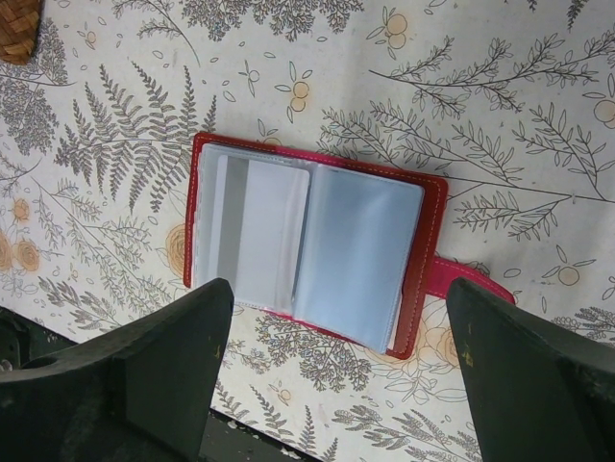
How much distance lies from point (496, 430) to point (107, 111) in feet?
0.998

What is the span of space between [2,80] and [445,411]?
40.1 cm

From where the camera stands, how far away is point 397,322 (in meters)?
0.223

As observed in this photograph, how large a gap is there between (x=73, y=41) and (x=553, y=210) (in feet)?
1.063

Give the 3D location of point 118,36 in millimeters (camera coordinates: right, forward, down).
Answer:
(-123, 283, -128)

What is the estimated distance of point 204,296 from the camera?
12.4cm

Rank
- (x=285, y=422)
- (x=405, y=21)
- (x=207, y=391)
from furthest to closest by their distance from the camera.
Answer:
(x=285, y=422) → (x=405, y=21) → (x=207, y=391)

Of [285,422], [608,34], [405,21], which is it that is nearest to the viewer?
[608,34]

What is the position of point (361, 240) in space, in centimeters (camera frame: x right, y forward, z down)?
(3.0, 22.3, 0.5)

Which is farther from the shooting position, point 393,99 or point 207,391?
point 393,99

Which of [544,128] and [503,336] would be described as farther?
[544,128]

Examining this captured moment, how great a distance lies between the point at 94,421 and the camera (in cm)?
7.0

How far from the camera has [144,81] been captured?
0.921ft

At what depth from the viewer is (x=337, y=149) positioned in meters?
0.231

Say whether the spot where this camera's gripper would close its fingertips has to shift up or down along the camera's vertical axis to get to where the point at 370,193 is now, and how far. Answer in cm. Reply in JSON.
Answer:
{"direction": "up", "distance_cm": 3.9}

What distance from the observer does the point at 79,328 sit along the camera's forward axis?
0.361m

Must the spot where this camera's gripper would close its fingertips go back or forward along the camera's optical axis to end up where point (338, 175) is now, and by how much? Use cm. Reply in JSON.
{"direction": "forward", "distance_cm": 7.6}

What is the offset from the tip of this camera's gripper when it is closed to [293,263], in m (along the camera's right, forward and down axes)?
(-0.019, 0.098, -0.001)

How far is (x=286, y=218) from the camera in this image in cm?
24.2

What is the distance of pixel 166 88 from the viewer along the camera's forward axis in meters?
0.274

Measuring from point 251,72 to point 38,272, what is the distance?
264 millimetres

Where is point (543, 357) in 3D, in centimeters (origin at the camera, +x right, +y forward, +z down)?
(4.5, 7.5, 2.4)

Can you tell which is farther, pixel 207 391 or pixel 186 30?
pixel 186 30

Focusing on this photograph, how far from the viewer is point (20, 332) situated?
15.39 inches

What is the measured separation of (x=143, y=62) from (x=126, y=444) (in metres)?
0.258

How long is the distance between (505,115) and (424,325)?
11.7 centimetres

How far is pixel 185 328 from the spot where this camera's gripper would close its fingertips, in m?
0.059
